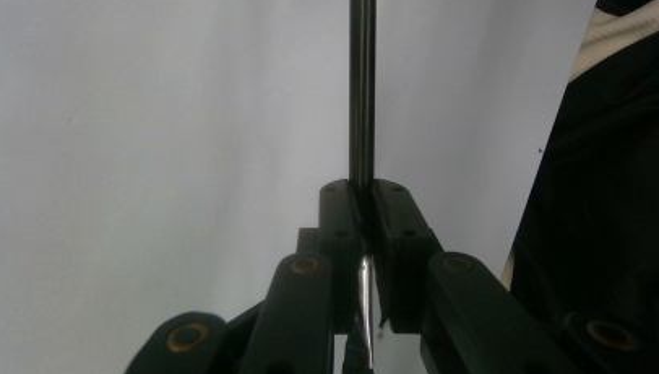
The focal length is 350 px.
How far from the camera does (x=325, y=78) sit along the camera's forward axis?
0.568ft

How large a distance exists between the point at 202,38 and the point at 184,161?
0.196 ft

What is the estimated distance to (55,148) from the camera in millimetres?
160

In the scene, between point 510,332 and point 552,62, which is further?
point 552,62

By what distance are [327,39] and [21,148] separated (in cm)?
15.0

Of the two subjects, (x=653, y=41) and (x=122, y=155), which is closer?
(x=122, y=155)

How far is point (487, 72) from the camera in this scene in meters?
0.181

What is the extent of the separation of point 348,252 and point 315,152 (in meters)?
0.103

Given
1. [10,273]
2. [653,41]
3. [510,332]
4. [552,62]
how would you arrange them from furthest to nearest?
[653,41] > [552,62] > [10,273] > [510,332]

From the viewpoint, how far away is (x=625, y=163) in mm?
216

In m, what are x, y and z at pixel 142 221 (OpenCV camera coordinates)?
(-0.087, 0.016, 0.163)

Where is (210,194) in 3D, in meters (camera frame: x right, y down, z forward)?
(-0.056, 0.003, 0.166)

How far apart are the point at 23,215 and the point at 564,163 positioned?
31.1cm

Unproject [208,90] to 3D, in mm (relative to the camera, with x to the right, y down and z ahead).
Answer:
(-58, -46, 167)

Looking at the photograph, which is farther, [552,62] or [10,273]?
[552,62]

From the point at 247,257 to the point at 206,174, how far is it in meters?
0.044

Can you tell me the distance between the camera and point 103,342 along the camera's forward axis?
160 mm

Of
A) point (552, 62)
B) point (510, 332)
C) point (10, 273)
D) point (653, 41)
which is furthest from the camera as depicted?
point (653, 41)

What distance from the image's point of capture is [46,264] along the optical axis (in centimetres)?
15.8

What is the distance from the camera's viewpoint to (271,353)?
1.99 inches

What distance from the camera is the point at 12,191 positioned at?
0.517 ft

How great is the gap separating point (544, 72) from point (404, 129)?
0.082m

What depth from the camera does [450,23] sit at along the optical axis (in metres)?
0.180
